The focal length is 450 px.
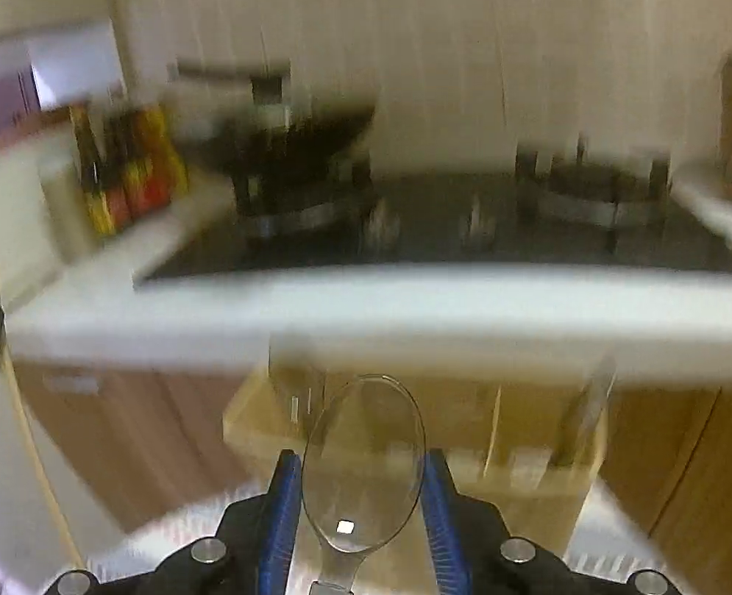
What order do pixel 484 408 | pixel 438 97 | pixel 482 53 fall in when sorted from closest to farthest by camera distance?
pixel 484 408
pixel 482 53
pixel 438 97

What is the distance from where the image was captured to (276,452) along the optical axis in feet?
0.697

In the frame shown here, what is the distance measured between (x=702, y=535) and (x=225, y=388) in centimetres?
64.0

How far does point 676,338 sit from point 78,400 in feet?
2.410

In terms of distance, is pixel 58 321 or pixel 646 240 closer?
pixel 646 240

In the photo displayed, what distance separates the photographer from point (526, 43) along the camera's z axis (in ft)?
2.312

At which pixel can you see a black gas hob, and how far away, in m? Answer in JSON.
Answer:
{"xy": [455, 232], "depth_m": 0.493}

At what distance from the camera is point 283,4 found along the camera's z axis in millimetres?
761

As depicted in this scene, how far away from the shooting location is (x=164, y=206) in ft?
2.894

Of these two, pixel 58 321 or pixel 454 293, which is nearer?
pixel 454 293

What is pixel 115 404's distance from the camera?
54.4 centimetres

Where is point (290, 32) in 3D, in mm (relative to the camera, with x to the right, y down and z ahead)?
(-146, -538, 792)

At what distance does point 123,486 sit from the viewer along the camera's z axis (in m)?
0.680

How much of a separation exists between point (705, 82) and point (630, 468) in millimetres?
754

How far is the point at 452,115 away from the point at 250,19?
0.458 metres

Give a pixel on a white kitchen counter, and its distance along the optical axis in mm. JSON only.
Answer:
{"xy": [440, 321], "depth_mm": 349}

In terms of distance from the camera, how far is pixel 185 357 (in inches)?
17.09

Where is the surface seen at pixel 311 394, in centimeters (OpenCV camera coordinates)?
(-3.3, 5.8, 26.8)

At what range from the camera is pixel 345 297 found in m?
0.405

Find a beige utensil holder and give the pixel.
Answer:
(510, 514)

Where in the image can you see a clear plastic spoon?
[359, 475]
